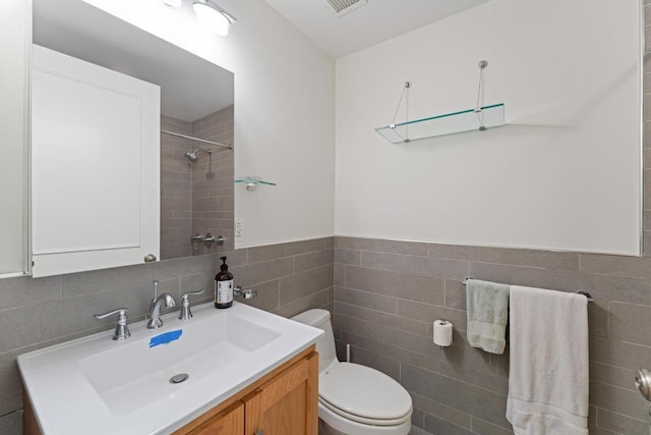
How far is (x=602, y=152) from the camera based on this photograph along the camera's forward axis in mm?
1219

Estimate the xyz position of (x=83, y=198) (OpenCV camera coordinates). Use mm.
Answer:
(-811, -65, 891)

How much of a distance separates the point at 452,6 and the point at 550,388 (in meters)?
2.04

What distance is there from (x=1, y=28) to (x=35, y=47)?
9 centimetres

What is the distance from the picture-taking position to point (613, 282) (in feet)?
3.87

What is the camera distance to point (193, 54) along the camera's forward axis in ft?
3.82

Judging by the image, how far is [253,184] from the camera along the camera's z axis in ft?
4.60

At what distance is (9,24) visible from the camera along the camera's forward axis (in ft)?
2.60

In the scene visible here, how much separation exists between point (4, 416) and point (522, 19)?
2568 mm

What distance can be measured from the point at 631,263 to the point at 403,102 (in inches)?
54.5

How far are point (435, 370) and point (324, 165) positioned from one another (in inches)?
59.5

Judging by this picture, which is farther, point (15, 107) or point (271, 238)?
point (271, 238)

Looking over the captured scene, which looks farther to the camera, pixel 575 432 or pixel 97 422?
pixel 575 432

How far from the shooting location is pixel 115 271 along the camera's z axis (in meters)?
0.96

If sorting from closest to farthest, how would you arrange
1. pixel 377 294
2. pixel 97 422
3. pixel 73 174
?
pixel 97 422
pixel 73 174
pixel 377 294

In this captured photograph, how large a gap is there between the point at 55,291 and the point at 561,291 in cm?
202

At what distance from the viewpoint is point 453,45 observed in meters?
1.57

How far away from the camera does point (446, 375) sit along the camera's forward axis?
1579 millimetres

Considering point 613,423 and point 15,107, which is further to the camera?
point 613,423

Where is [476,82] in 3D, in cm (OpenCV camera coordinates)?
(85, -76, 150)

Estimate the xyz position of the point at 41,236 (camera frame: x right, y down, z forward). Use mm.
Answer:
(-870, 59, 812)

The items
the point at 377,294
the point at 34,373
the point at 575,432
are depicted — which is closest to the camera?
the point at 34,373

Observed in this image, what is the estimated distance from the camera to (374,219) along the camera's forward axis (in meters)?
1.85
